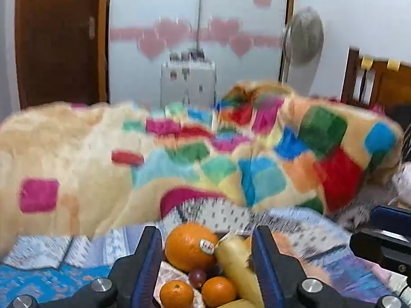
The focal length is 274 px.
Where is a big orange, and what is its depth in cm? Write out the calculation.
Location: (192, 247)
Opposite edges: (188, 273), (193, 222)
Apparent size = sqrt((193 - 188)**2 + (273 - 222)**2) = 51 px
Real size ~ 6.0 cm
Distance = focal length * real size / apparent size = 274 * 6.0 / 51 = 32.2 cm
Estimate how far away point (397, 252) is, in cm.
11.7
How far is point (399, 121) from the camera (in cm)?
107.9
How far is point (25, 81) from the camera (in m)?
2.104
